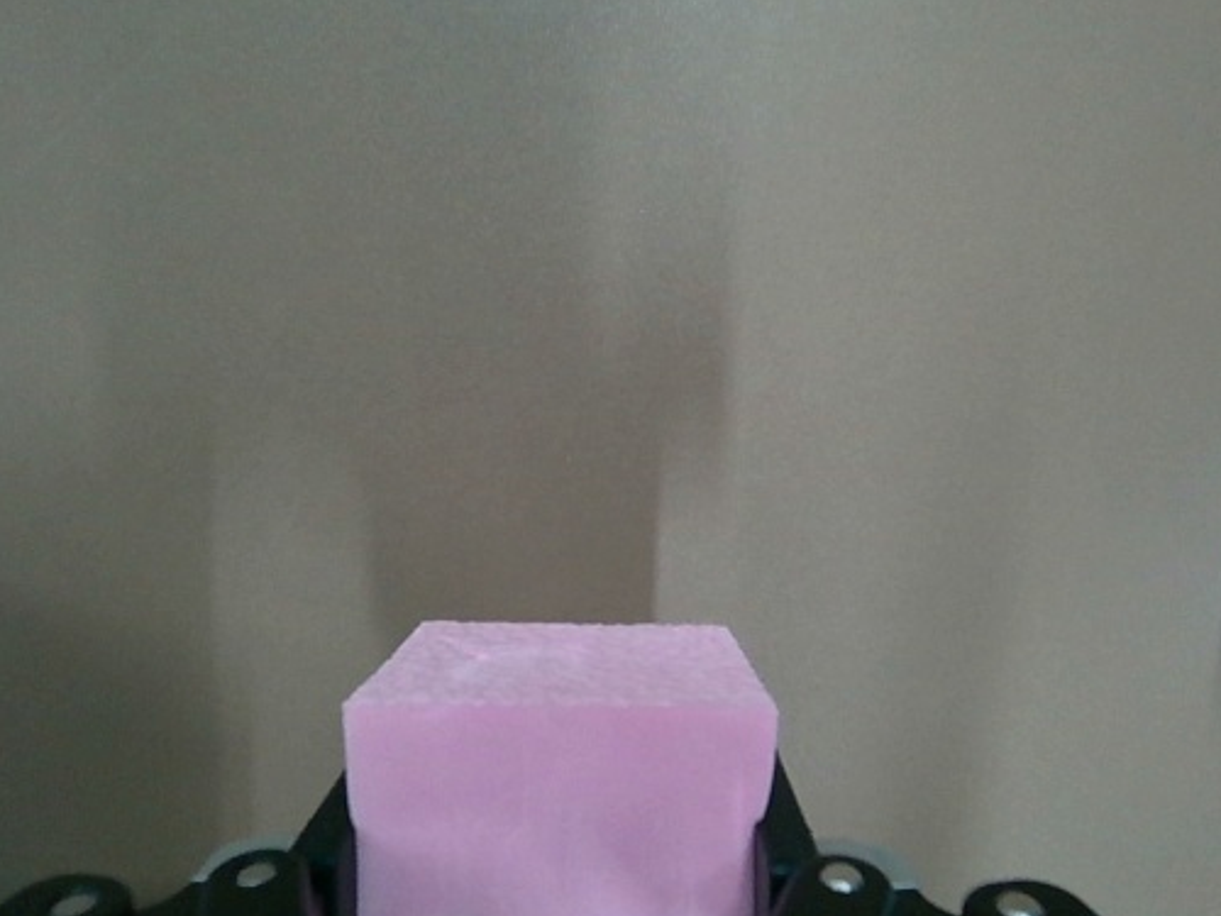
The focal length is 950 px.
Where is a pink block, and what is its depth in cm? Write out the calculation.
Location: (557, 782)
Endpoints: (357, 831), (750, 831)
Apparent span = 750 − 357 = 393 px
Physical span ≈ 5.4 cm
Distance from the camera = focal length × physical span / apparent span = 950 × 5.4 / 393 = 13.1 cm
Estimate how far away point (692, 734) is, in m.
0.128
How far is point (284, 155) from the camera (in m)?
0.219
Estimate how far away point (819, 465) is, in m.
0.240
